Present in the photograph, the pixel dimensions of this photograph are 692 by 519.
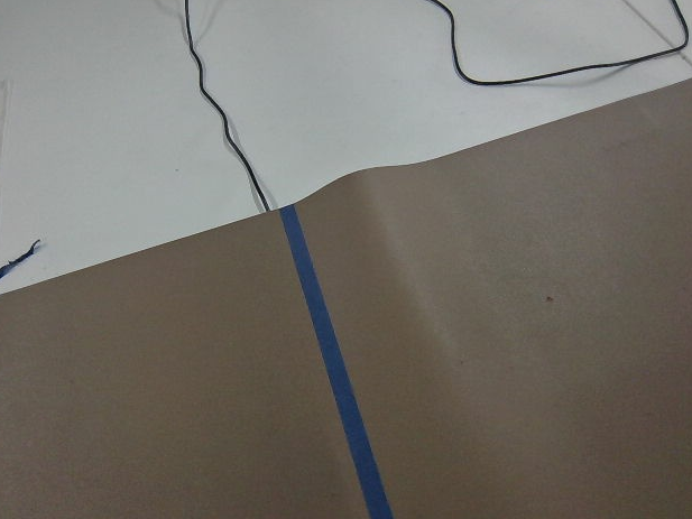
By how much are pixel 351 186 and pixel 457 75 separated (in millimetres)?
270

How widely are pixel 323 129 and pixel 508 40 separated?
0.22m

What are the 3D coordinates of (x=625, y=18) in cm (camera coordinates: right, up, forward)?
(29.5, 25.5, 55.1)

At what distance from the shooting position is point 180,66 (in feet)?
1.96

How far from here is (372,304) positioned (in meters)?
0.29

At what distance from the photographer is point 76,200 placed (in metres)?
0.51

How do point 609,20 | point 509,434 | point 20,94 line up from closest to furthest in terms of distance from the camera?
point 509,434 < point 609,20 < point 20,94

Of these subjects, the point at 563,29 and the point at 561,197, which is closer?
the point at 561,197

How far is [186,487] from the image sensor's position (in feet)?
0.84

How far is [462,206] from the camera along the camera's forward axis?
1.054ft

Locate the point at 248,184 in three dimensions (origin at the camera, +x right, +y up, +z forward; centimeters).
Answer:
(-9.2, 7.1, 49.3)

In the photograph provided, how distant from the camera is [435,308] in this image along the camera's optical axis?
0.29m

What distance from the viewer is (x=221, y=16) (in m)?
0.64

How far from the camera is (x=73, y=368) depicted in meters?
0.30

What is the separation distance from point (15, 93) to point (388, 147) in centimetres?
44.7

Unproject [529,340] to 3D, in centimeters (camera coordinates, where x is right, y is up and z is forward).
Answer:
(9.6, -4.2, 27.3)

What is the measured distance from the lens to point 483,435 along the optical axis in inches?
9.89

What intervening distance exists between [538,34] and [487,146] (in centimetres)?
28.9

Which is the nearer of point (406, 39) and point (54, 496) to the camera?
point (54, 496)

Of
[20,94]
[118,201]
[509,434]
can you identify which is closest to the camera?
[509,434]

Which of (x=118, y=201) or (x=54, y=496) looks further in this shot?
(x=118, y=201)

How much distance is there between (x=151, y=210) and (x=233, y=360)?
0.842 feet

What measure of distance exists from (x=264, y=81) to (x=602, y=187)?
380mm
